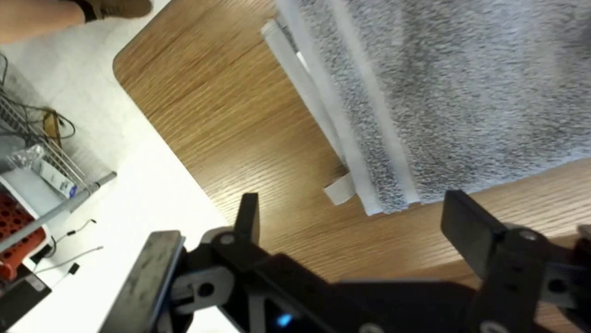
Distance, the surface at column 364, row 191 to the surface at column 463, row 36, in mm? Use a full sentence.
The direct distance between the surface at column 364, row 191 and the surface at column 463, row 36 works out to 115 mm.
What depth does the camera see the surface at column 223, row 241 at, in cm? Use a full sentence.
Seen from the camera, the surface at column 223, row 241 lies at a depth of 11 cm.
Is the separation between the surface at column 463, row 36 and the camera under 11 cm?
No.
